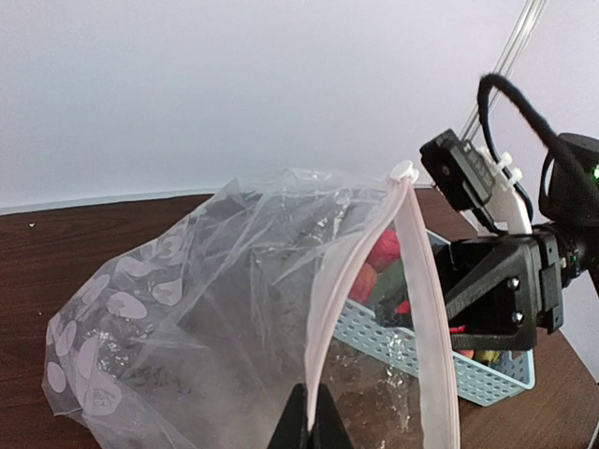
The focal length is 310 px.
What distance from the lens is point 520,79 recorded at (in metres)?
0.598

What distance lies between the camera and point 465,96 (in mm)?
658

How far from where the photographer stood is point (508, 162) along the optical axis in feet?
0.575

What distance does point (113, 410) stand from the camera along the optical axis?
22.3 centimetres

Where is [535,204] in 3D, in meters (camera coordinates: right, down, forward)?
(0.543, -0.071, 0.613)

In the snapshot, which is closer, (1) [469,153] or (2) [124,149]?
(1) [469,153]

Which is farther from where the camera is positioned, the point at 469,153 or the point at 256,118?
the point at 256,118

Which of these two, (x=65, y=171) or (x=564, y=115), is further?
(x=564, y=115)

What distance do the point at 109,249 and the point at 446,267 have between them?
0.397m

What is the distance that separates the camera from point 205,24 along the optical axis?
0.343 meters

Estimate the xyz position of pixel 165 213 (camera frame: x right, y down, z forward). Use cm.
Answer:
(-21.6, -3.1, 44.4)

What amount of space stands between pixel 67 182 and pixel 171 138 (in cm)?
18.5

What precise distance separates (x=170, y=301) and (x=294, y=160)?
1.150 feet

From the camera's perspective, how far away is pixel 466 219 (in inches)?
29.27

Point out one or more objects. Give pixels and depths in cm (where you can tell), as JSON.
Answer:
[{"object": "zip-top bag", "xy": [187, 310], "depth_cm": 32.9}, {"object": "zipper", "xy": [328, 310]}]

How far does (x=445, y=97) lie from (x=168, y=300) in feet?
2.247

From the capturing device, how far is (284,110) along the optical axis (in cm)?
49.5

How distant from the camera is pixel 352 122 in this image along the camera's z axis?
573mm
